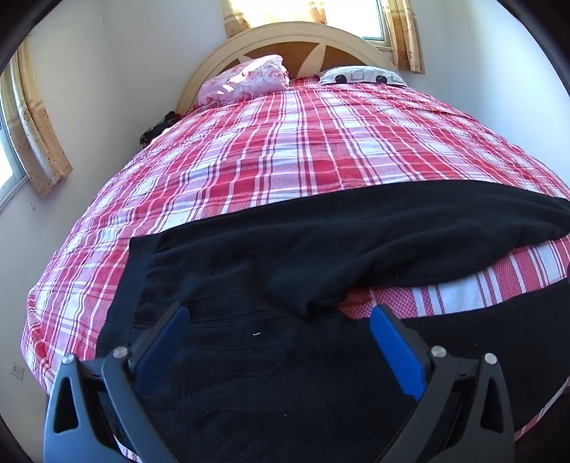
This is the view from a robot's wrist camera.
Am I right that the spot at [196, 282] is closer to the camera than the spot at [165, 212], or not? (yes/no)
yes
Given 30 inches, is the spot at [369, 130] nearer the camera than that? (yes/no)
yes
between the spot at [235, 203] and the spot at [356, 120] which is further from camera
the spot at [356, 120]
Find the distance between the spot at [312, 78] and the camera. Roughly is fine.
approx. 47 inches
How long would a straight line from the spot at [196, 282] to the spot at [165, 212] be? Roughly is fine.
approx. 7 inches
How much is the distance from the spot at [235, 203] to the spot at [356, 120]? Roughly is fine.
approx. 16 inches
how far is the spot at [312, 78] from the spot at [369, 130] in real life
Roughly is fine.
approx. 47 inches
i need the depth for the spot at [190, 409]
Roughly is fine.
approx. 5 inches
